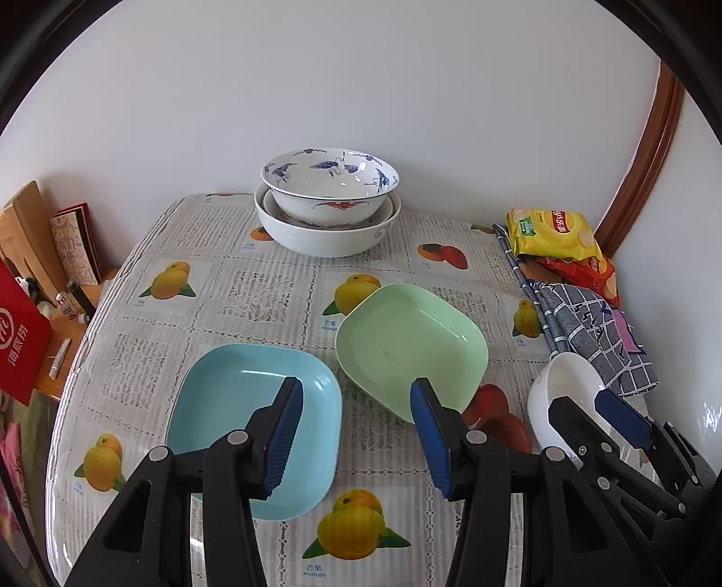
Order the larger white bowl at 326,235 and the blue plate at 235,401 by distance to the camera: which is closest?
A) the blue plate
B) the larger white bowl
A
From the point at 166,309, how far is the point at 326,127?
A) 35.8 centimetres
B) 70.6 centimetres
A
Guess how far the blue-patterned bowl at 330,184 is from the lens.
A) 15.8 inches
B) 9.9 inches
A
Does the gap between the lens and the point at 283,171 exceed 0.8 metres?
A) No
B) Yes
A
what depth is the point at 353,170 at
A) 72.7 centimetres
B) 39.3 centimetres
B
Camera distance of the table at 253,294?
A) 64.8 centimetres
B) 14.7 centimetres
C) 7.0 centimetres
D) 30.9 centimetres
D
